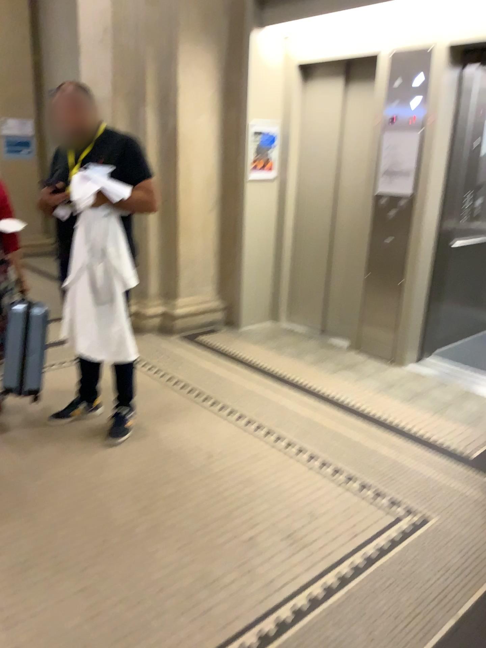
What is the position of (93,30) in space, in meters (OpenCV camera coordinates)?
(-1.17, -2.28, 4.22)

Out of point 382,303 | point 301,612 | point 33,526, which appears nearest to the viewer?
point 301,612

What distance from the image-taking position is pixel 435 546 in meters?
2.20

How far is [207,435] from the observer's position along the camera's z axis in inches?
118

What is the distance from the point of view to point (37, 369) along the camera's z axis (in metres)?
2.92

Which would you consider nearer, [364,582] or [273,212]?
[364,582]

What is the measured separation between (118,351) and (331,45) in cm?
287

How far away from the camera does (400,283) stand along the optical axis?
3906 millimetres

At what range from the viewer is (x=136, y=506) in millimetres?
2367

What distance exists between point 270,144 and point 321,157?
1.42 ft

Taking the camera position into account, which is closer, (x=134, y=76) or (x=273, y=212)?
(x=134, y=76)

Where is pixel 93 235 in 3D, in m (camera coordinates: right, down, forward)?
(-0.71, -0.41, 2.54)

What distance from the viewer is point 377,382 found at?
12.5ft

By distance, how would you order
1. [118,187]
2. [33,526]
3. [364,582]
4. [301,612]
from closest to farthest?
[301,612] < [364,582] < [33,526] < [118,187]

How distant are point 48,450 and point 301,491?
130 centimetres

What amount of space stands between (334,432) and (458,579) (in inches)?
44.9

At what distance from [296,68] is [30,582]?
4039 millimetres

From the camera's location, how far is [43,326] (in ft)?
9.64

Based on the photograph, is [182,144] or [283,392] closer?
[283,392]

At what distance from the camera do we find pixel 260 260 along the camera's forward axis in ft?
15.6

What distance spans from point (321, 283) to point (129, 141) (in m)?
2.47

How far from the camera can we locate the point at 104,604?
184 centimetres

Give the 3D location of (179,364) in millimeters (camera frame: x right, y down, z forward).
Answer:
(-479, 316, 4027)
